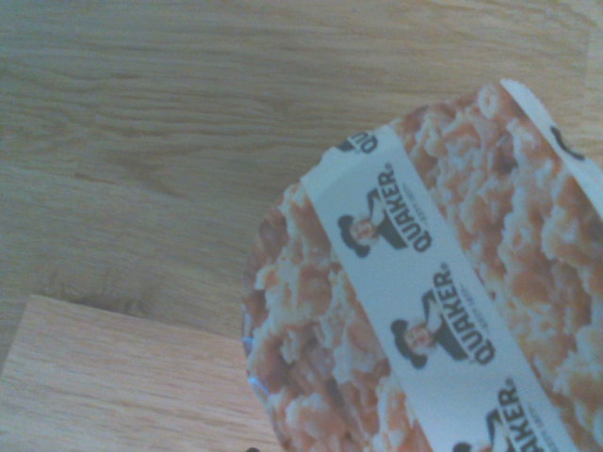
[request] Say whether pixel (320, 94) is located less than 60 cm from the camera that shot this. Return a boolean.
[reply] True
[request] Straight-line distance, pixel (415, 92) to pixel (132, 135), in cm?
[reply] ~12.5 cm
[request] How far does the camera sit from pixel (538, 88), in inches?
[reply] ~9.4 in
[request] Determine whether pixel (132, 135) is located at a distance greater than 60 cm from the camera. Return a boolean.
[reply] False
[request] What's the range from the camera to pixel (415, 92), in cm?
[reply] ~24.5 cm
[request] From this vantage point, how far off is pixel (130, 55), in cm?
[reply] ~26.8 cm
